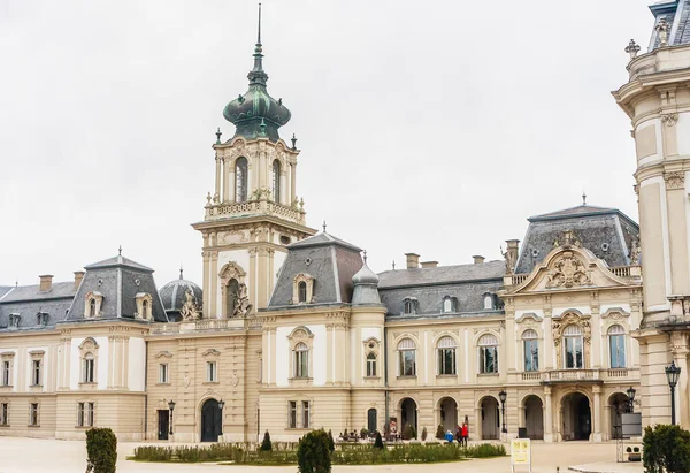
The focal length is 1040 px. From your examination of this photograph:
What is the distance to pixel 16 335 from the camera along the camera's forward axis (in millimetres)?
79812

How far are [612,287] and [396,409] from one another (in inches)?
622

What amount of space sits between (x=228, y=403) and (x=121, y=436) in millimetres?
8079

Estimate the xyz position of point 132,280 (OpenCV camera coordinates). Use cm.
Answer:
(-1546, 318, 7600)

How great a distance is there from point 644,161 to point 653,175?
0.73m

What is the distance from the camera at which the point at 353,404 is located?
64312 millimetres

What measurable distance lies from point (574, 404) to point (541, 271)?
7.96 m

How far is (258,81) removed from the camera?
7650 centimetres

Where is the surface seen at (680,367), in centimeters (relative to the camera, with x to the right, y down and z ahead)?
(1003, 392, 3119)

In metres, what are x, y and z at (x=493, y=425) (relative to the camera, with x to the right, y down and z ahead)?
(8.97, 11.36, 62.81)

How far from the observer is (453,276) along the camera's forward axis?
65.7 m

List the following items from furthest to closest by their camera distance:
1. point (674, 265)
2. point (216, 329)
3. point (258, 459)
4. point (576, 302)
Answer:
point (216, 329) → point (576, 302) → point (258, 459) → point (674, 265)

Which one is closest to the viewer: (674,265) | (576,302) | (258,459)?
(674,265)

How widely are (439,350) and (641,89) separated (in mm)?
32564

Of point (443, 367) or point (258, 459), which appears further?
point (443, 367)

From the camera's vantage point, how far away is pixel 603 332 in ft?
187

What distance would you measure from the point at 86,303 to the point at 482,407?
29.8 metres

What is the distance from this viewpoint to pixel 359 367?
6450 cm

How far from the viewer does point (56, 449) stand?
180ft

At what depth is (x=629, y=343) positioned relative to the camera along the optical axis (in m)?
56.5

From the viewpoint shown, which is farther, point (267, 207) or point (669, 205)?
point (267, 207)

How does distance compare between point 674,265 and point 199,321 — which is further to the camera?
point 199,321

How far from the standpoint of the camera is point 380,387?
2530 inches
